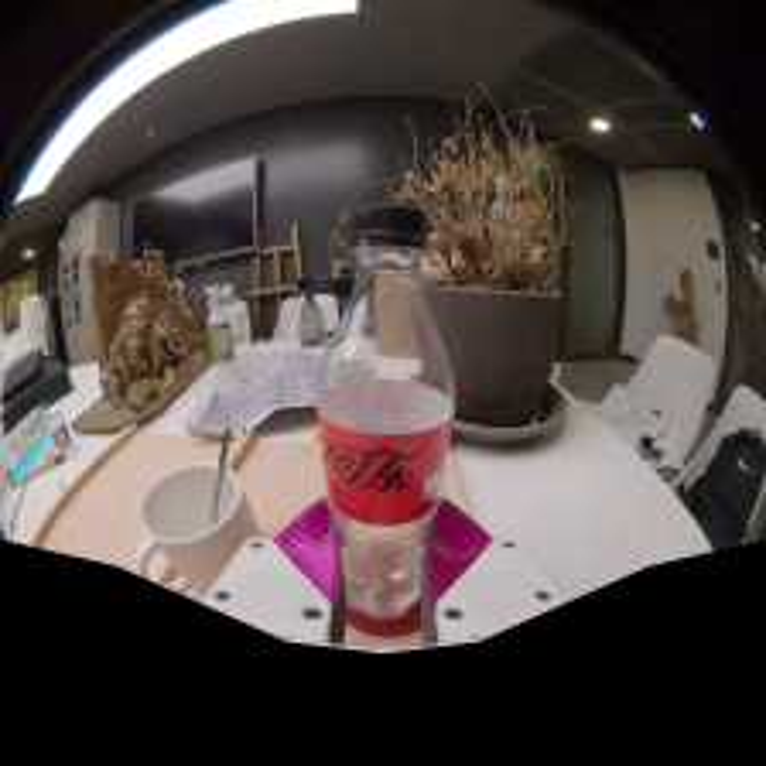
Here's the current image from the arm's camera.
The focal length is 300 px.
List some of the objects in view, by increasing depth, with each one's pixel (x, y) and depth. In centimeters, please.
1. white mug: [176, 514], 18.1 cm
2. brown plant saucer: [548, 418], 39.7 cm
3. bronze sculpture: [159, 343], 55.0 cm
4. crumpled white paper: [261, 381], 60.0 cm
5. white chair: [288, 323], 170.1 cm
6. flat screen television: [210, 213], 189.0 cm
7. wooden easel: [292, 247], 213.3 cm

